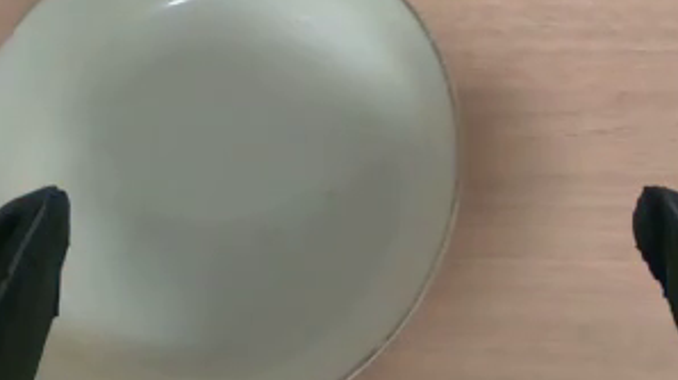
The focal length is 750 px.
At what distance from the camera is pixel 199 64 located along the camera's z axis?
251 mm

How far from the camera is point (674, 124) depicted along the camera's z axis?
0.722 feet

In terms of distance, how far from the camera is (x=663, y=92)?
22.4 cm

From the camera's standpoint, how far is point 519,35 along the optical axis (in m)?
0.238

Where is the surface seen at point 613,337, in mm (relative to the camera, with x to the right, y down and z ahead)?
(74, 40, 201)

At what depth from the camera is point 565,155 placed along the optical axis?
22.1 centimetres

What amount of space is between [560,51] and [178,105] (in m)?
0.123

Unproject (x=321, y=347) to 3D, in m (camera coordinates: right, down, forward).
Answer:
(-0.005, 0.045, 0.211)

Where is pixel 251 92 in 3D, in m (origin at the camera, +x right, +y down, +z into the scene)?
(-0.029, -0.032, 0.245)

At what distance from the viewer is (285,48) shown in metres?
0.248

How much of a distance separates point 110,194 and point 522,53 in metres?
0.139

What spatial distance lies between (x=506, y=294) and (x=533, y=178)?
3.6cm

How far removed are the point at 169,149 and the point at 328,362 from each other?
3.49 inches

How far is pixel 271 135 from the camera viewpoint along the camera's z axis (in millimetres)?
238

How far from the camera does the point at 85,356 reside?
21.6 cm

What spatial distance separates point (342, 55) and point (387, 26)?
0.066 ft

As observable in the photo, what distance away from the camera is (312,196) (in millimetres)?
229

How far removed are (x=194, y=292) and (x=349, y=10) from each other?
0.100m
